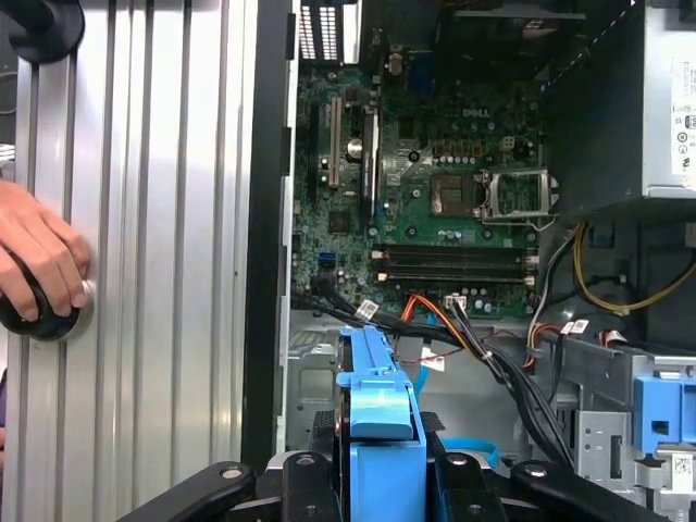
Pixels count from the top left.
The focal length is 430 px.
Give me the range from the camera to the spot at pixel (599, 398). (in mm)
=> 310
How far is the spot at pixel (226, 215) from me, looking through this camera? (in mm)
=> 444
Give me the depth of the spot at pixel (290, 98). (in mm)
=> 276
Not the pixel distance, the real one: how far is the spot at pixel (246, 420) from the spot at pixel (290, 98)? (in mm)
=> 205
the depth at the spot at pixel (246, 420)? (in mm)
=> 265
